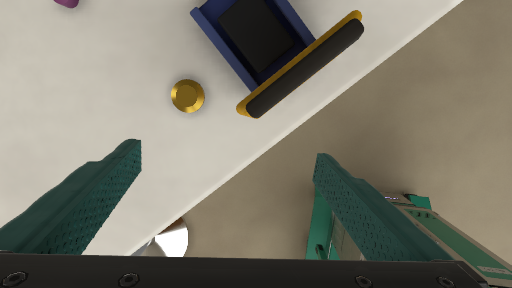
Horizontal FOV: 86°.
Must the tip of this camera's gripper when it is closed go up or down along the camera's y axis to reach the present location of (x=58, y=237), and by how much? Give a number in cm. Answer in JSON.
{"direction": "down", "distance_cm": 2.0}

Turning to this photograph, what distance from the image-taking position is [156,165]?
49.9 cm

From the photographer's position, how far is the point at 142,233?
20.67 inches

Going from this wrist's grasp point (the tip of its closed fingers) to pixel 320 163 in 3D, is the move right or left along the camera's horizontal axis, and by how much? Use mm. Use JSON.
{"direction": "right", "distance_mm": 66}

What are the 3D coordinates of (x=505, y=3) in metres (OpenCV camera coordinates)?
(1.114, -0.627, 1.234)

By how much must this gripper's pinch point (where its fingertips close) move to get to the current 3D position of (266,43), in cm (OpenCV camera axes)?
(3.3, -15.9, 19.4)

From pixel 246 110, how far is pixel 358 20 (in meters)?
0.138

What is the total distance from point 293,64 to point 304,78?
0.067 ft

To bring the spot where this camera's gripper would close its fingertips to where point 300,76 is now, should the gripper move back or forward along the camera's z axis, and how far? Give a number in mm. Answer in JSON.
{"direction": "forward", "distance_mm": 65}

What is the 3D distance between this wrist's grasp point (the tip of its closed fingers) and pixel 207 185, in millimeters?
310

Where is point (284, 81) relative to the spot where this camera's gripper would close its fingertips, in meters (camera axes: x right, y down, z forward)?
(0.046, -0.075, 0.067)

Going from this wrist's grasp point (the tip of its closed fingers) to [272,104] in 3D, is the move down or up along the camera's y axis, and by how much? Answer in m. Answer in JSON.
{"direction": "up", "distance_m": 0.053}

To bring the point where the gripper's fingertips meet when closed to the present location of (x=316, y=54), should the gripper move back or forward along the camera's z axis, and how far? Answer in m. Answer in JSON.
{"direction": "forward", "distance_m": 0.061}

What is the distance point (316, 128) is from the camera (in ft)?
4.484

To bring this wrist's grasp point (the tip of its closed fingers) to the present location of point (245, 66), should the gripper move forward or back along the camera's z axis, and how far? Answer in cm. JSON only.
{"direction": "forward", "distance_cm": 20.8}

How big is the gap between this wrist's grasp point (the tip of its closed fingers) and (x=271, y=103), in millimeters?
96

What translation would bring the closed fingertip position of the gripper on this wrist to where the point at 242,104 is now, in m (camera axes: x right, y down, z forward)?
(0.004, -0.055, 0.085)

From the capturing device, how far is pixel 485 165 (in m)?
1.372

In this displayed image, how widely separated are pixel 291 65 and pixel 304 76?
20mm

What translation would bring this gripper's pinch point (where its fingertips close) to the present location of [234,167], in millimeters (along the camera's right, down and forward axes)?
(-20, 29, 288)
